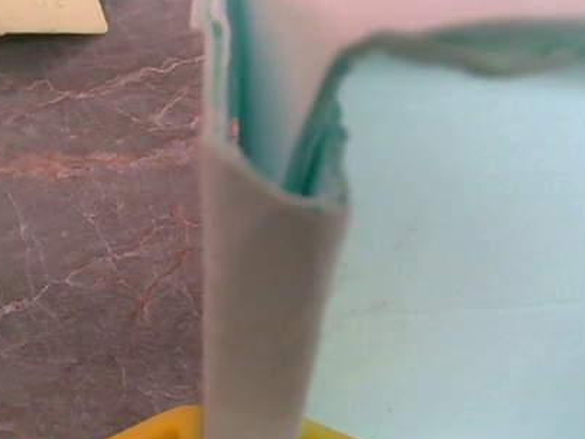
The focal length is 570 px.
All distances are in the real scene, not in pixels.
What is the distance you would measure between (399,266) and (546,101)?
0.097 ft

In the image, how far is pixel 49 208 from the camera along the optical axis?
17.7 cm

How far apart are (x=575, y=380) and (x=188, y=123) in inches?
5.82

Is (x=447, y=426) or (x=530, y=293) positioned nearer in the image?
(x=530, y=293)

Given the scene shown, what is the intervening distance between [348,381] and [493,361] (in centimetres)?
2.7

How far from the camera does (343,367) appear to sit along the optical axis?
3.95 inches

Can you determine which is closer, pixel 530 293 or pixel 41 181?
pixel 530 293

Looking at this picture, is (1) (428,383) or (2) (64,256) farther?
(2) (64,256)

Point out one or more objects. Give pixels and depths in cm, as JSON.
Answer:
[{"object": "paper box", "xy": [493, 243], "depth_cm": 8.9}]

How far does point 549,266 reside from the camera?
0.095 metres

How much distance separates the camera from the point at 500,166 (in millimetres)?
80

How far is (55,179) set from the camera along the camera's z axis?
18.2 cm

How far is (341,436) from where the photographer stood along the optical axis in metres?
0.080

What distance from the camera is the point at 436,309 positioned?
0.314 ft

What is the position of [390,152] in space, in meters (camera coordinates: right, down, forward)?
(0.012, -0.008, 0.073)

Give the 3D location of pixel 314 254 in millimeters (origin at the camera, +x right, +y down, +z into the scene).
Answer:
(2, 3, 43)

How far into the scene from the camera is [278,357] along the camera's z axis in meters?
0.046

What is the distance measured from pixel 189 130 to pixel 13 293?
85mm
